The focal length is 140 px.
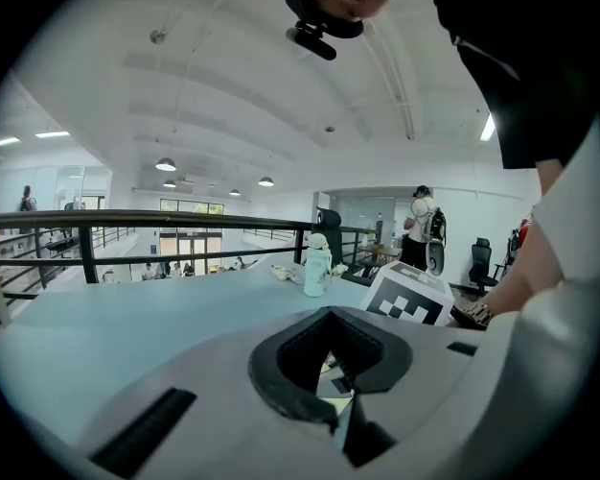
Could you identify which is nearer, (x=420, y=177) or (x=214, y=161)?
(x=420, y=177)

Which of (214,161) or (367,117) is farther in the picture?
(214,161)

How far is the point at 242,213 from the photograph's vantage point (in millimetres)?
6248

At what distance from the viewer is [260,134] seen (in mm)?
3611

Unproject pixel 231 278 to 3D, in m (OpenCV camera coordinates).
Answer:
(-0.284, 0.163, 0.552)

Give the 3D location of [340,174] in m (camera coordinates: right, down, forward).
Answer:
(1.251, -1.999, 4.088)

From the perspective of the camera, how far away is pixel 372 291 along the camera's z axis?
4.52 inches

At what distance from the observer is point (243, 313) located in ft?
1.134

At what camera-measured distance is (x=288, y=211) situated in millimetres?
5557

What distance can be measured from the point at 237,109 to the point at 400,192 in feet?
15.261

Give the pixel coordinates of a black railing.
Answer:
[135,227]

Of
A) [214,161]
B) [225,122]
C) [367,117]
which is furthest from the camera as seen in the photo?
[214,161]

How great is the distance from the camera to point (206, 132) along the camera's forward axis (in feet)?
10.210

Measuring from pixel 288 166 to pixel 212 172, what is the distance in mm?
3304

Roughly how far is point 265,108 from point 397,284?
4.092 metres

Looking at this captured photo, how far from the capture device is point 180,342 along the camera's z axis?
7.78 inches

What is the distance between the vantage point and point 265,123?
3.125m

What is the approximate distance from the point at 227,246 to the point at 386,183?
20.362 feet
